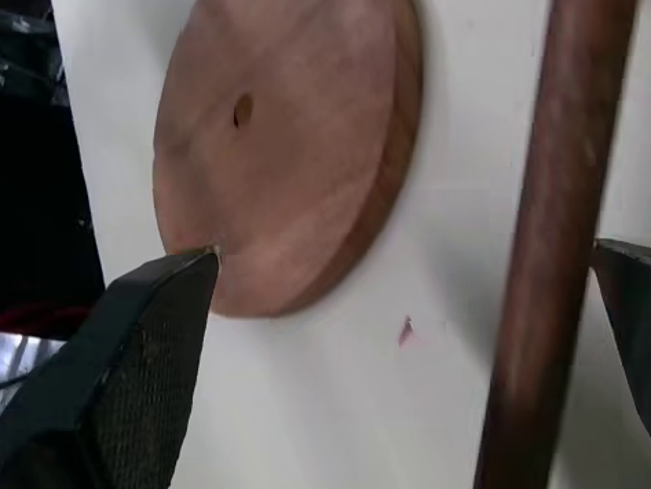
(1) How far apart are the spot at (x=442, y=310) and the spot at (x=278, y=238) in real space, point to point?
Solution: 61 mm
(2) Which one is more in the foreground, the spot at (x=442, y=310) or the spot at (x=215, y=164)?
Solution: the spot at (x=442, y=310)
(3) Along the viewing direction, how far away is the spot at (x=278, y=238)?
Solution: 178 mm
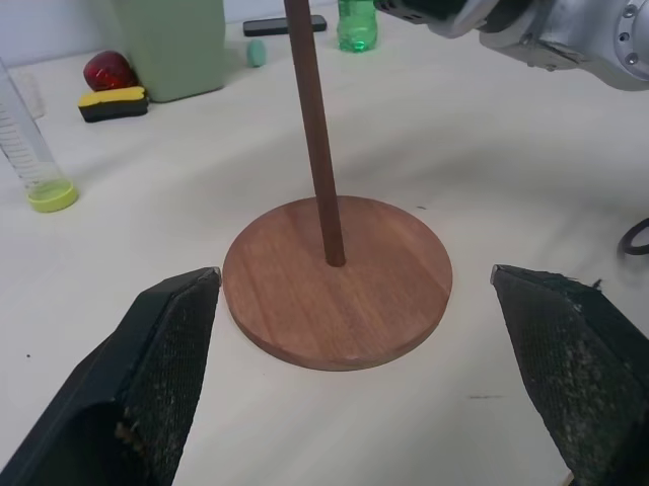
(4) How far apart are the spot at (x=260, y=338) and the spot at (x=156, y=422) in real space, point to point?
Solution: 153 mm
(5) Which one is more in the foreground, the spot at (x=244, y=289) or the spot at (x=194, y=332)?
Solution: the spot at (x=194, y=332)
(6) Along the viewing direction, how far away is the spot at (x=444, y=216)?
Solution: 306 mm
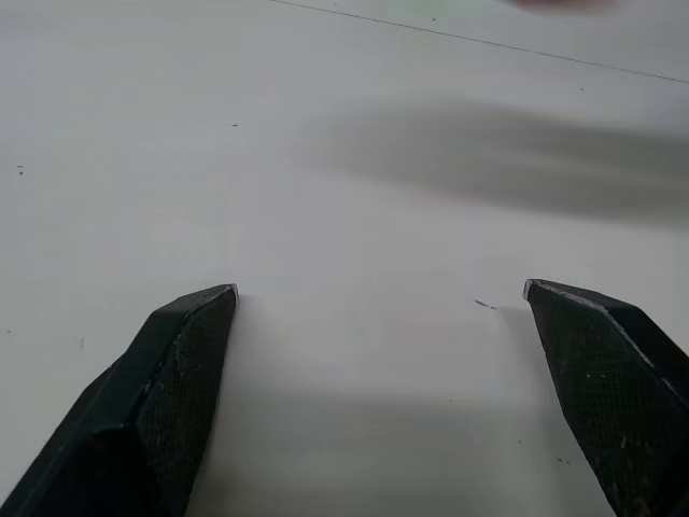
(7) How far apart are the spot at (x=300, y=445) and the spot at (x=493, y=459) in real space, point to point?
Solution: 40 mm
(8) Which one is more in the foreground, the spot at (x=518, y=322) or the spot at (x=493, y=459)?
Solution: the spot at (x=493, y=459)
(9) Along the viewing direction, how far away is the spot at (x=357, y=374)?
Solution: 99 mm
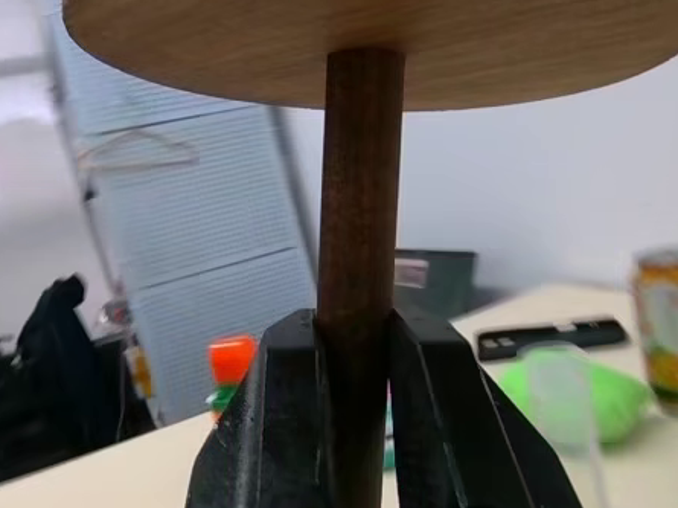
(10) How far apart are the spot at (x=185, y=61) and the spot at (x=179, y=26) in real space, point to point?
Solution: 16 mm
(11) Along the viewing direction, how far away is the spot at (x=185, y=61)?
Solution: 99 mm
